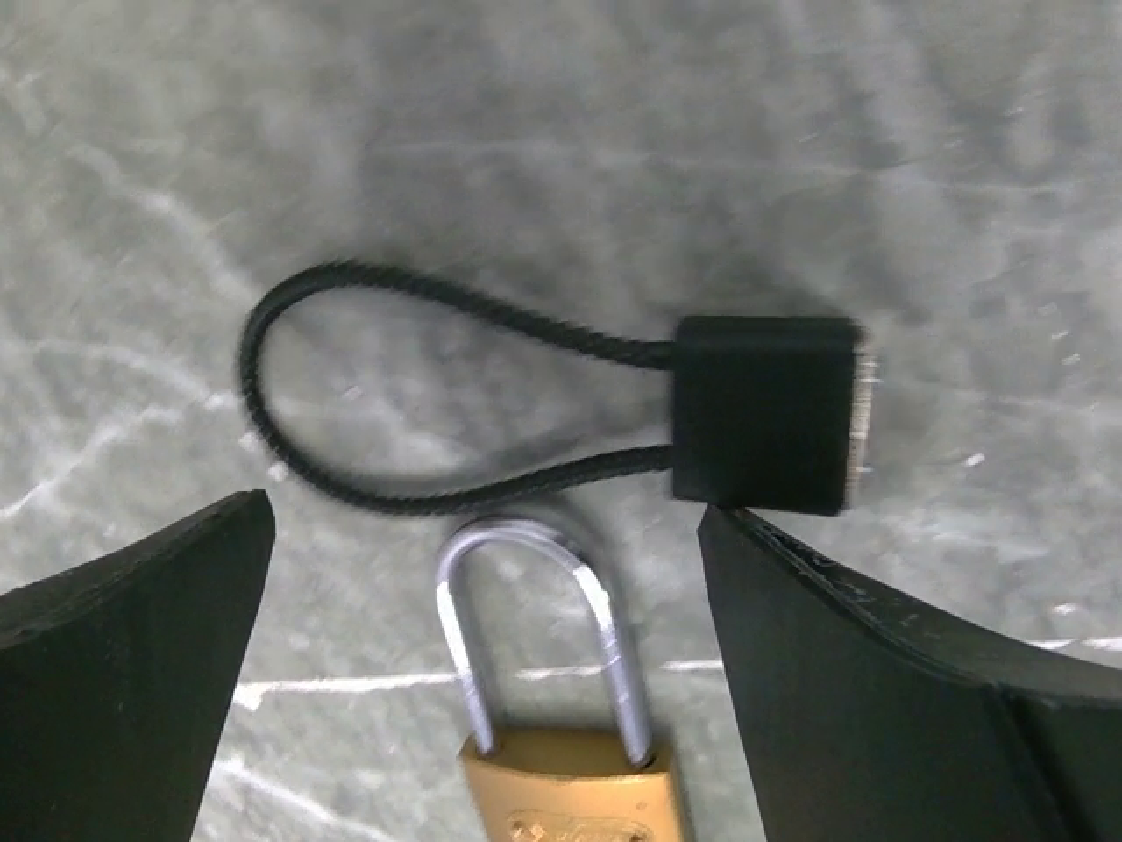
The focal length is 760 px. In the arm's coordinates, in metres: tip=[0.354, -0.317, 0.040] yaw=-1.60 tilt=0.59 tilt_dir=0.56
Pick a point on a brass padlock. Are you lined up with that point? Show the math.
Brass padlock: at (567, 784)
Going straight down, the gripper lands at: (523, 469)
Error right in the image ≈ 0.015 m
Error up in the image ≈ -0.082 m
Image right, in the arm's axes = (cos(yaw), sin(yaw)) = (cos(-1.60), sin(-1.60)) = (-0.029, -1.000)
Image up, in the arm's axes = (-sin(yaw), cos(yaw)) = (1.000, -0.029)
Move = error right × image right + error up × image up = 0.015 × (-0.029, -1.000) + (-0.082) × (1.000, -0.029) = (-0.082, -0.013) m
Goal = tip + move = (0.354, -0.317) + (-0.082, -0.013) = (0.272, -0.330) m
Distance to move = √((-0.082)² + (-0.013)²) = 0.083 m
Lined up (within 0.02 m)? 0.083 ≥ 0.02, so no
